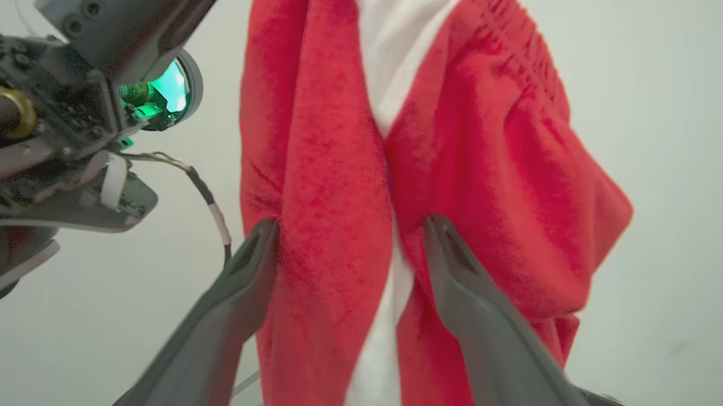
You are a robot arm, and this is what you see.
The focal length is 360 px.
[request] Estimate how far from the lens the point at (x=643, y=266) is. Tell me briefly.
[reply] Depth: 19.6 inches.
[request] I'd like the distance from the camera to the point at (x=48, y=288). Tell me briefly.
[reply] Maybe 19.4 inches.
[request] How far off is the point at (x=622, y=89) from whoever took this picture? Tell me briefly.
[reply] Looks like 18.1 inches.
[request] Is it the point at (x=719, y=65) or the point at (x=138, y=260) that's closer to the camera? Tell me briefly.
[reply] It's the point at (x=719, y=65).
[request] Can you tell how far the point at (x=86, y=257) is from the camera? Tell me briefly.
[reply] I'd estimate 20.0 inches.
